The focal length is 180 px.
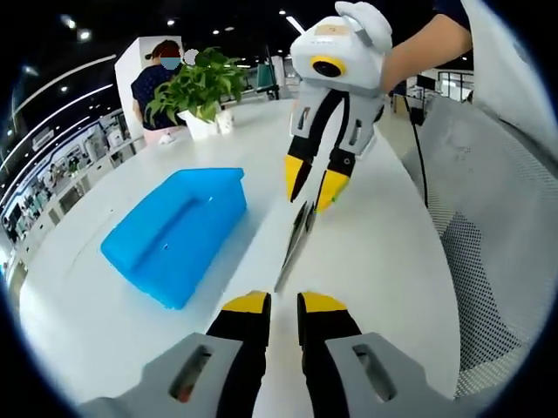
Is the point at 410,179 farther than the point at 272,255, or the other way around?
the point at 410,179

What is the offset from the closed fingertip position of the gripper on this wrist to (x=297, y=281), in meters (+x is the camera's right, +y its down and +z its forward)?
(0.010, 0.002, 0.032)

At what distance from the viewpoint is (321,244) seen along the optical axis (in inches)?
6.93

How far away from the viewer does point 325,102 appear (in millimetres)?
158

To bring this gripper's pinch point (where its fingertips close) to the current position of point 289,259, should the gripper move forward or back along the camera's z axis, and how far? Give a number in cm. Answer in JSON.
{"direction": "forward", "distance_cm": 5.1}

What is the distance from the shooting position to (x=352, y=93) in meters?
0.137

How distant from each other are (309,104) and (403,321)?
0.706 ft

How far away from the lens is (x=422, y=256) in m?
0.141

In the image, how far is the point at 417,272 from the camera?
5.13 inches

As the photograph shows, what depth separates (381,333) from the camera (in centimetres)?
9.9

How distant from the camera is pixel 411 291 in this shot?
118 mm

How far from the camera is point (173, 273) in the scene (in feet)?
0.402

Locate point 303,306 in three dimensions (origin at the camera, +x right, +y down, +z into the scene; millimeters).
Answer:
(12, 53, 91)

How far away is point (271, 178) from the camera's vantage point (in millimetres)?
288

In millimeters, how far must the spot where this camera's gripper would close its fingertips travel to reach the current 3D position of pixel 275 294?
28

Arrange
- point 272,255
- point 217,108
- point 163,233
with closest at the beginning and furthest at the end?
1. point 272,255
2. point 163,233
3. point 217,108

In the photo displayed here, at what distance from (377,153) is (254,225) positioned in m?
0.295

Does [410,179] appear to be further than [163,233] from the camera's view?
Yes

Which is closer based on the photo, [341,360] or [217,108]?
[341,360]

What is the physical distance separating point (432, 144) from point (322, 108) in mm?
222

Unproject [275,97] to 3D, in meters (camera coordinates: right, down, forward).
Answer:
(-0.063, -1.167, 1.662)

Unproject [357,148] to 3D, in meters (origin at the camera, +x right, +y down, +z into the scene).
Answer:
(0.070, -0.056, 0.152)

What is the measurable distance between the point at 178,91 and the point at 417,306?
0.755 meters

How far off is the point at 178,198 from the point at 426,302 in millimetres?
324

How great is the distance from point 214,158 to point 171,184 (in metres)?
0.201

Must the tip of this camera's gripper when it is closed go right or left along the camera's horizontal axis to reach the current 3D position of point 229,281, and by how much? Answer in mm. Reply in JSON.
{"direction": "left", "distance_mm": 51}

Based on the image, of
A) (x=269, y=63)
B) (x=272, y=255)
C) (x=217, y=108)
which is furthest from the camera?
(x=269, y=63)
